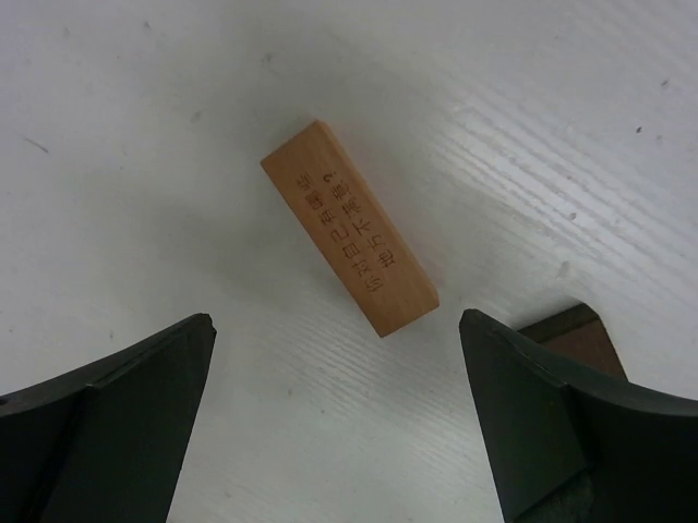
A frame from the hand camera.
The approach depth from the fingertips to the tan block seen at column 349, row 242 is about 0.020 metres.
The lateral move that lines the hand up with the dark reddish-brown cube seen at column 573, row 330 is 0.081 metres right.
